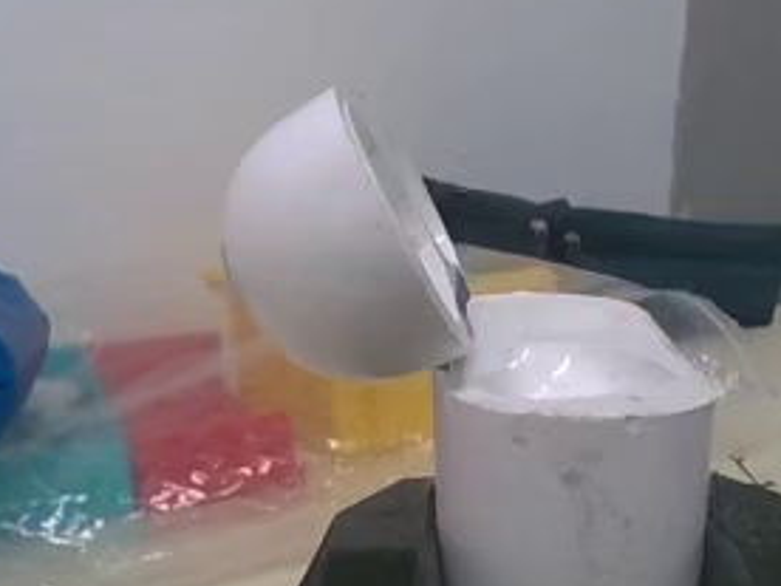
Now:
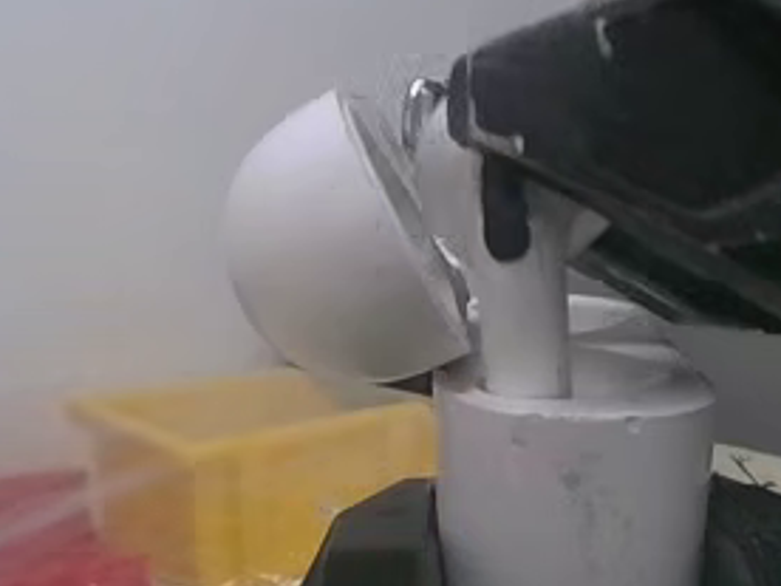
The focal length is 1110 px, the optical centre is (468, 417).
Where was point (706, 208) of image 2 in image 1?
moved
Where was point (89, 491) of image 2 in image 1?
[223, 355]
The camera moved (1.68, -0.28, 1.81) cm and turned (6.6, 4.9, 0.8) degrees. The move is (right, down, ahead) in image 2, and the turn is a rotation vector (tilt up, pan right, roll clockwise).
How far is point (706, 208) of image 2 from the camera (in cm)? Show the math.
Same point in image 1: it moved, so can't triangulate
Estimated depth ~ 6.5 cm
